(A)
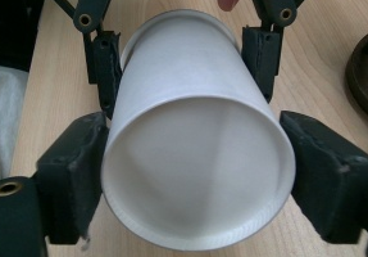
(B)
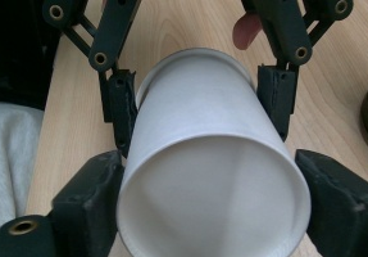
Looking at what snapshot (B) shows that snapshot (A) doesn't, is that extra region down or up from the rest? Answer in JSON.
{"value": "up"}

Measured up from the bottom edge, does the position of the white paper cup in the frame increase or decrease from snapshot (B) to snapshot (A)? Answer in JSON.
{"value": "increase"}

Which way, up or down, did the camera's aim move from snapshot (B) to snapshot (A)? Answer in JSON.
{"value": "down"}

